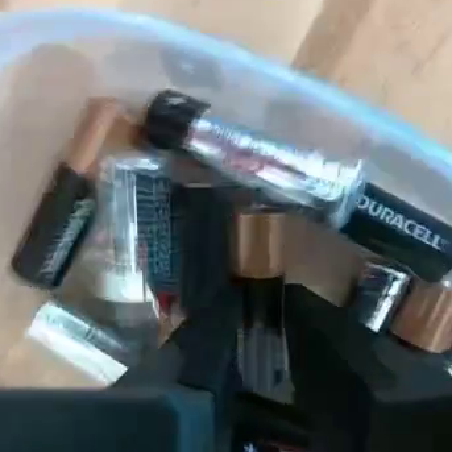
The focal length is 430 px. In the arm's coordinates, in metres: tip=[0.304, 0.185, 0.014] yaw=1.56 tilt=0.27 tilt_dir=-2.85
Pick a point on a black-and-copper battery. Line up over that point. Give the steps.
Black-and-copper battery: at (374, 289)
Going straight down, the gripper lands at: (263, 305)
Offset right in the picture: about 0.028 m
Offset up in the picture: about 0.003 m
Picture right, in the arm's axes = (cos(yaw), sin(yaw)) = (cos(1.56), sin(1.56)) = (0.011, 1.000)
Picture up, in the arm's axes = (-sin(yaw), cos(yaw)) = (-1.000, 0.011)
Move = offset right * picture right + offset up * picture up = 0.028 * (0.011, 1.000) + 0.003 * (-1.000, 0.011) = (-0.003, 0.028) m
New position = tip + move = (0.304, 0.185) + (-0.003, 0.028) = (0.301, 0.213) m
Length of the move = sqrt((-0.003)^2 + 0.028^2) = 0.028 m
Lined up already (within 0.02 m)? 0.028 >= 0.02, so no
